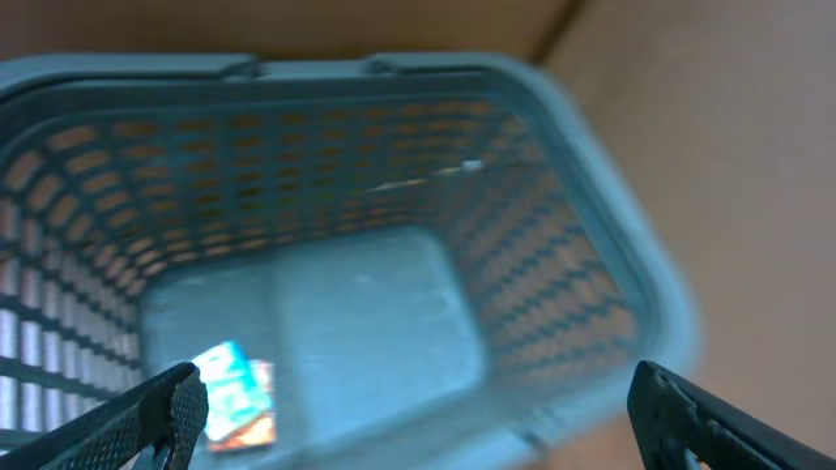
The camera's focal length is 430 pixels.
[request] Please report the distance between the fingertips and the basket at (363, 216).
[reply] My estimate: 41 centimeters.
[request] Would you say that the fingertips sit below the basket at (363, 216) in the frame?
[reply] Yes.
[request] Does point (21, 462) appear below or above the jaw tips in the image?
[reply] Point (21, 462) appears below the jaw tips in the image.
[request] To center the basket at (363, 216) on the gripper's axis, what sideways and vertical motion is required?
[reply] It's 7 centimeters to the left and 13 centimeters down in the gripper's frame.
